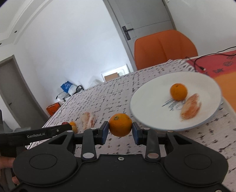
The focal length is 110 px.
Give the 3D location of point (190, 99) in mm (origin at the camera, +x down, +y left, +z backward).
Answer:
(4, -144, -199)

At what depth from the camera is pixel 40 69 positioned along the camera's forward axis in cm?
194.1

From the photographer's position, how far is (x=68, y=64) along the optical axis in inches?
73.09

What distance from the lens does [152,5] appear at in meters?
1.185

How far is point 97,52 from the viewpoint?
170.1 centimetres

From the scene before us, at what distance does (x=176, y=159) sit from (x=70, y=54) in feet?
6.959

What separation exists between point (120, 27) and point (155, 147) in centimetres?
176.5

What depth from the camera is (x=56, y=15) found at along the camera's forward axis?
1.350m

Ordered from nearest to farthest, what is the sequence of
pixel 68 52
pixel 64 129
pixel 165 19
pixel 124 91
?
pixel 64 129
pixel 124 91
pixel 165 19
pixel 68 52

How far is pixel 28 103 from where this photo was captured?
6.580 ft

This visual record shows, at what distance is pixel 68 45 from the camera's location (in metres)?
1.663

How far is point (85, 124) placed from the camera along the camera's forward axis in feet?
0.967

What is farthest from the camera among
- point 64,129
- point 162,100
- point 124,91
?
point 124,91

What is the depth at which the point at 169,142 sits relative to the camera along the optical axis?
7.3 centimetres

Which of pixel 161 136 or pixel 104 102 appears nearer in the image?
pixel 161 136

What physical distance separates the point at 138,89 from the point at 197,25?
1123 millimetres

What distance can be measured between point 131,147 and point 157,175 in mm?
160

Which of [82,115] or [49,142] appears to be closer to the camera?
[49,142]

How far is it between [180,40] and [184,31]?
0.773 metres

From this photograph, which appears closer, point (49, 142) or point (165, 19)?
point (49, 142)

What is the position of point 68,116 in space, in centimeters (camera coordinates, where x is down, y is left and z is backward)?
(7.4, 21.2, -40.7)

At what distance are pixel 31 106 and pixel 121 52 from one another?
2.478 meters

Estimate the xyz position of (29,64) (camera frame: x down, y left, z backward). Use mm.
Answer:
(-805, 2206, -1874)
